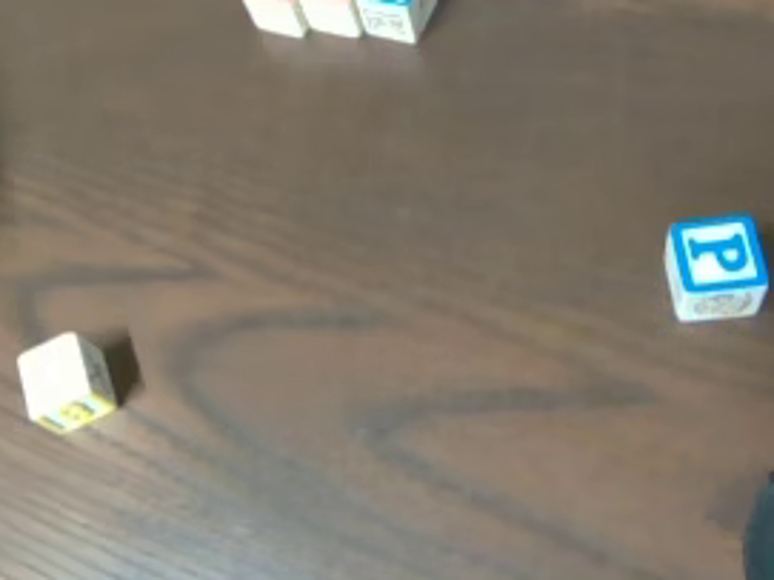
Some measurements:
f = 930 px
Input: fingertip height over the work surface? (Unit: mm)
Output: roughly 280 millimetres
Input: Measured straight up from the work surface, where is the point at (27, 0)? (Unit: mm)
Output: roughly 0 millimetres
